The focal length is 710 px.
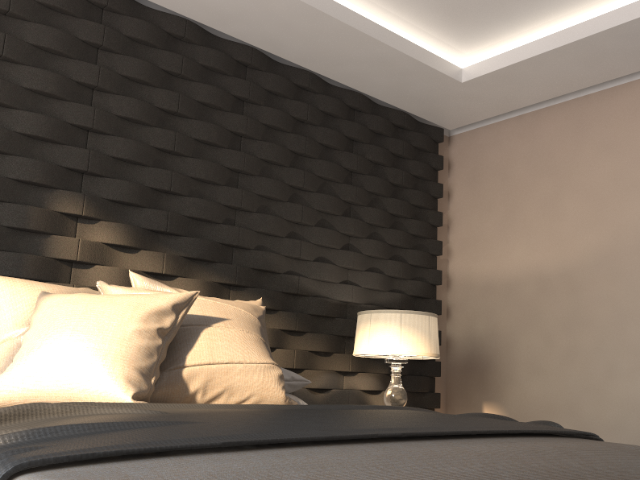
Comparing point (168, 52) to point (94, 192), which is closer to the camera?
point (94, 192)

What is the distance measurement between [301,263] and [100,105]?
133 cm

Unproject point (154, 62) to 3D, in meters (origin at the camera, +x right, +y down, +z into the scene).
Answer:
(-0.79, -0.86, 3.50)

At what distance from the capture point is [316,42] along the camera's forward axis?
3.78 m

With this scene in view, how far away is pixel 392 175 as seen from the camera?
4481mm

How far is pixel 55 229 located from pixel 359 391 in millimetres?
1907

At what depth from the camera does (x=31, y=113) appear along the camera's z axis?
10.1 feet

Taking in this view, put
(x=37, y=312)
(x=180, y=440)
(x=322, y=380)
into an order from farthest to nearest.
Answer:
(x=322, y=380)
(x=37, y=312)
(x=180, y=440)

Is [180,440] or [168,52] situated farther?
[168,52]

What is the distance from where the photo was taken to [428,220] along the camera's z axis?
15.3 ft

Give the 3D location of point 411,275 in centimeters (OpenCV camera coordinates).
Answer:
(59, 22, 450)

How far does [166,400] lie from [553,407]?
2640mm

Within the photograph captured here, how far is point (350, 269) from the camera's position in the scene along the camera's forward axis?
419 centimetres

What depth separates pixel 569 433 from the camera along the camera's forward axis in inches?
78.8

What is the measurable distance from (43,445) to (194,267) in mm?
2336

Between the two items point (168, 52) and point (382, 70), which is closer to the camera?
point (168, 52)

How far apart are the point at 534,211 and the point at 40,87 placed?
285 cm

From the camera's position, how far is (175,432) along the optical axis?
1.32 meters

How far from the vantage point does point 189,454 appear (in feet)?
4.03

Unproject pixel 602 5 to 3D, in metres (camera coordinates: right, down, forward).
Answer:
(1.45, -1.21, 3.56)

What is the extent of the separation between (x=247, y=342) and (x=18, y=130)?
1.43 m

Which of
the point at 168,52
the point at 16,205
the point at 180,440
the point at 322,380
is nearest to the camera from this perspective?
the point at 180,440

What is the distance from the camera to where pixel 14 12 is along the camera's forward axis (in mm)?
3071
